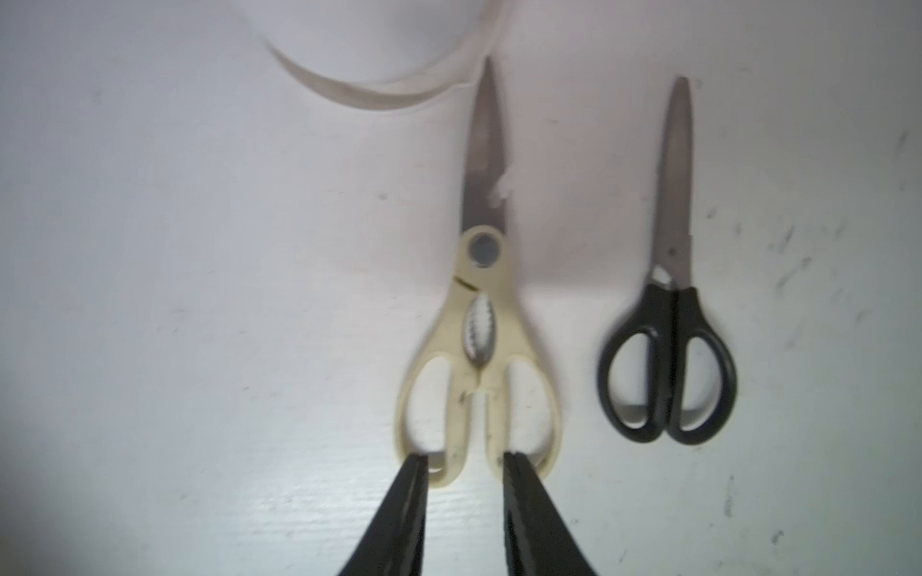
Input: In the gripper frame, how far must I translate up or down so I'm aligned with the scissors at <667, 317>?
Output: 4 millimeters up.
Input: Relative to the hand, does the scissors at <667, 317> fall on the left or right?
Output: Right.
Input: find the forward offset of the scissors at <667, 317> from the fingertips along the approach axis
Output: About 75 millimeters.
